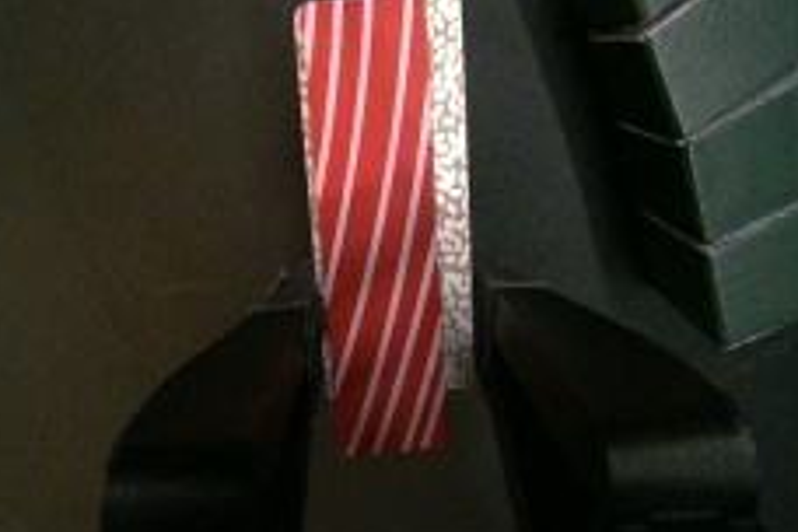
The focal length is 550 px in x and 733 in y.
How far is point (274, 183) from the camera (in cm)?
16.4
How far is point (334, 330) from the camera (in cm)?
12.0
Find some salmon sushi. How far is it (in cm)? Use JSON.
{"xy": [386, 208], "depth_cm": 11.6}
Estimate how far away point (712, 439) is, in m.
0.07
